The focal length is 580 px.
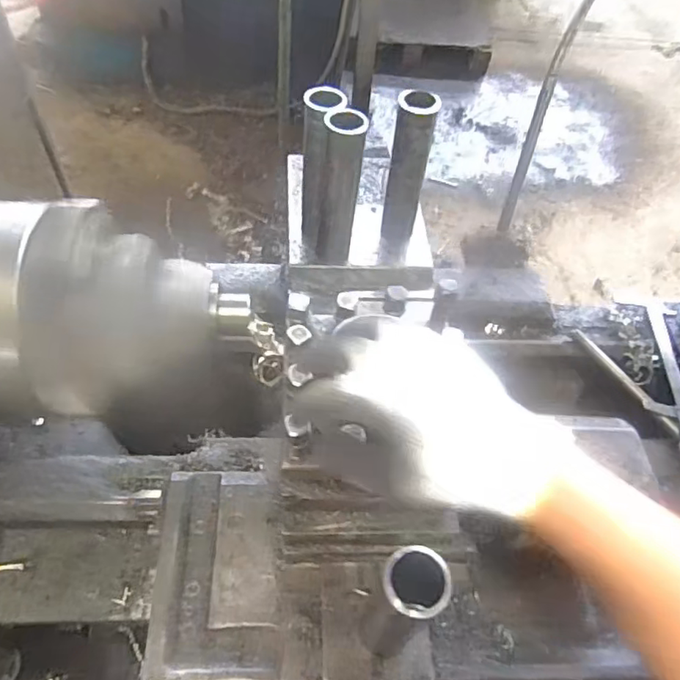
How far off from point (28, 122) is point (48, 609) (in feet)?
2.287

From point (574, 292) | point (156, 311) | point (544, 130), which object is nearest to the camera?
point (156, 311)

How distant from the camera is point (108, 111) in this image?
2261mm

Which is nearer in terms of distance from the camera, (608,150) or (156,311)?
(156,311)

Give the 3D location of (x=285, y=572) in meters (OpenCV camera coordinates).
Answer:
(-0.053, 0.227, 0.567)

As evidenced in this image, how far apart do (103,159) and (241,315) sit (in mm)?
1910

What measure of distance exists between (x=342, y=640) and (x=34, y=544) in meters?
0.378

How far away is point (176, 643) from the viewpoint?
1.736ft

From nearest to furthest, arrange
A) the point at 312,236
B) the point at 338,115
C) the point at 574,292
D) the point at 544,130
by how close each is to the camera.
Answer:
the point at 338,115, the point at 312,236, the point at 574,292, the point at 544,130

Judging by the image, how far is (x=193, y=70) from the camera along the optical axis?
2.284 meters

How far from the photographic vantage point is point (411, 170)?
674mm

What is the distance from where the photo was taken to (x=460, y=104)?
256.7cm

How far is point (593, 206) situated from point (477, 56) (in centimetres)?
92.2

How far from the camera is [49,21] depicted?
210.5 centimetres

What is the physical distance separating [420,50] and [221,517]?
2.562 metres

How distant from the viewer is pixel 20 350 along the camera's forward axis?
486 millimetres

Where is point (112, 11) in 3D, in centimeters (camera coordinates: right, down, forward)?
(-83.9, -121.3, 214.1)

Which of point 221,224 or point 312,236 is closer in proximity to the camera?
point 312,236

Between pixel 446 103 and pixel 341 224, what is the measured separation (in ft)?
7.158

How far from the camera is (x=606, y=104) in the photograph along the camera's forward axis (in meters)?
2.555

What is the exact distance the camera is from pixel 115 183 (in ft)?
6.879

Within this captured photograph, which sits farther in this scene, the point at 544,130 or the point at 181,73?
the point at 544,130

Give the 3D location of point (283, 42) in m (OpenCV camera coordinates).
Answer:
(-0.175, -0.922, 1.804)
